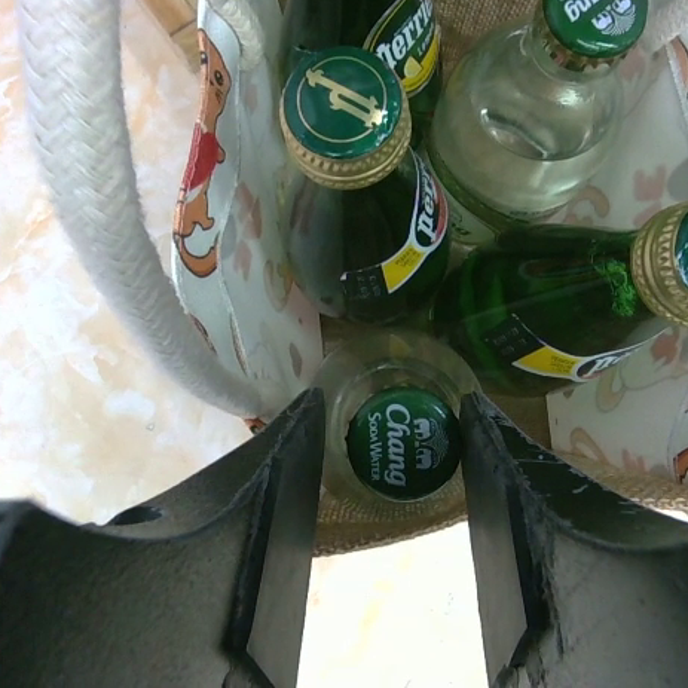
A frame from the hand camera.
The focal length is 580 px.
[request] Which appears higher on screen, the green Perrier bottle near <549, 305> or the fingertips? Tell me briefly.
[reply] The green Perrier bottle near <549, 305> is higher in the picture.
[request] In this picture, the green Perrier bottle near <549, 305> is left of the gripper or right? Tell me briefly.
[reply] For alignment with the green Perrier bottle near <549, 305>, the direction of travel is right.
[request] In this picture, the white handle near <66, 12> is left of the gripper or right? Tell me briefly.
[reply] For alignment with the white handle near <66, 12>, the direction of travel is left.
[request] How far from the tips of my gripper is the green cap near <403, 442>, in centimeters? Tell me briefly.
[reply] Measured from the fingertips, the green cap near <403, 442> is 1.7 cm away.
